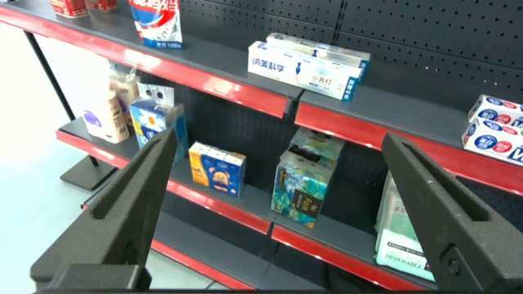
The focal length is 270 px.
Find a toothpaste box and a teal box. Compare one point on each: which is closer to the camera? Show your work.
Toothpaste box: at (493, 139), depth ≈ 40.8 cm
Teal box: at (316, 143), depth ≈ 73.8 cm
Depths: 40.8 < 73.8
Closer to the camera: toothpaste box
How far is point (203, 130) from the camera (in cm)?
106.5
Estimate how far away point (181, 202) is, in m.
1.217
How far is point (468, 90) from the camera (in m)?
0.603
